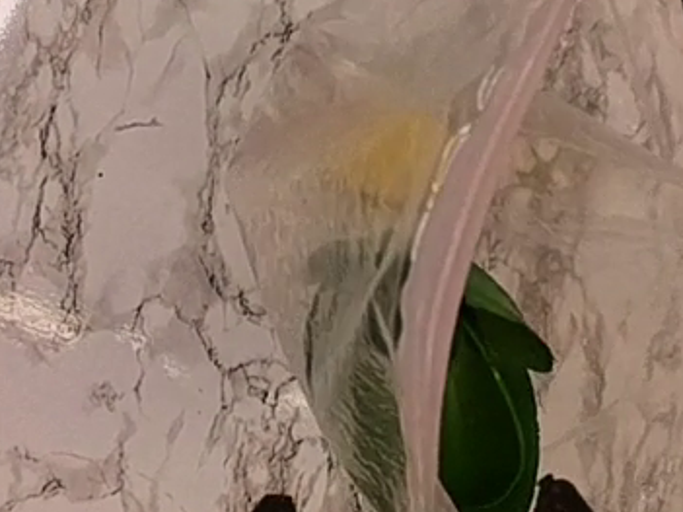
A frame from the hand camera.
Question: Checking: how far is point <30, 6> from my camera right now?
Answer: 345 mm.

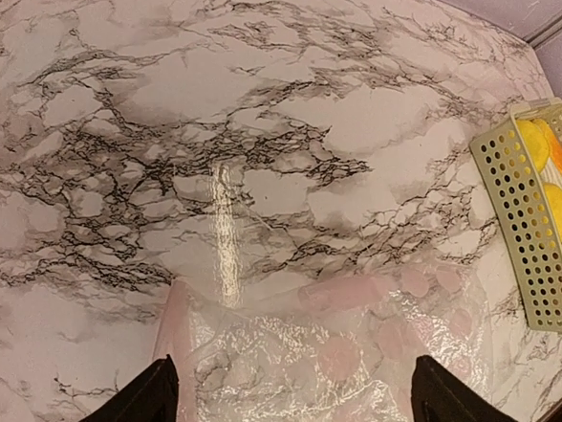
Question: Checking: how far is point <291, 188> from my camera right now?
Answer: 279 mm.

